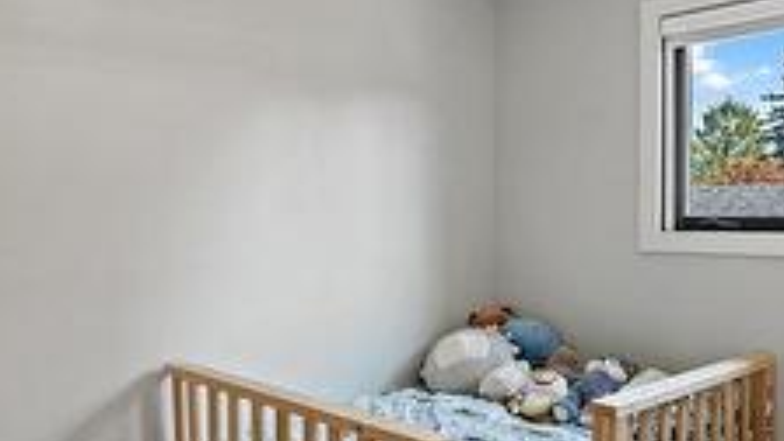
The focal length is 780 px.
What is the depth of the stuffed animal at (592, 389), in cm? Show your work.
Edge pixels: (556, 417), (624, 363)
Real span ≈ 33.8 cm
Span in the image = √((624 − 556)² + (417 − 363)²) = 87 px
Depth = focal length × real span ÷ span in the image = 780 × 33.8 ÷ 87 = 303.0 cm
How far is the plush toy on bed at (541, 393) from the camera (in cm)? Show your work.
Edge pixels: (507, 401), (568, 401)
Real span ≈ 23.3 cm
Span in the image = 568 − 507 = 61 px
Depth = focal length × real span ÷ span in the image = 780 × 23.3 ÷ 61 = 297.9 cm
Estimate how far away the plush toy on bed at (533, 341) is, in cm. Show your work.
Edge pixels: (503, 334), (562, 335)
Real span ≈ 26.0 cm
Span in the image = √((562 − 503)² + (335 − 334)²) = 59 px
Depth = focal length × real span ÷ span in the image = 780 × 26.0 ÷ 59 = 343.7 cm
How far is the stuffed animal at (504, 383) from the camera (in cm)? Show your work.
Edge pixels: (478, 394), (531, 371)
Real span ≈ 23.2 cm
Span in the image = √((531 − 478)² + (394 − 371)²) = 58 px
Depth = focal length × real span ÷ span in the image = 780 × 23.2 ÷ 58 = 312.0 cm
